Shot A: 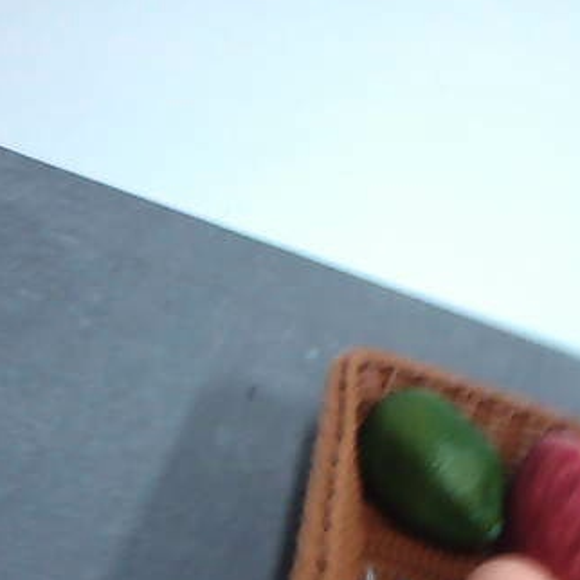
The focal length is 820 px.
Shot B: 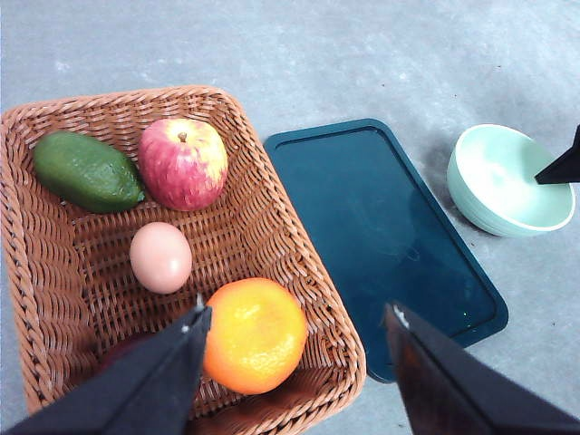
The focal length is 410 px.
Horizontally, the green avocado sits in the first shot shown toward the right.
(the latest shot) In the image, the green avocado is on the left.
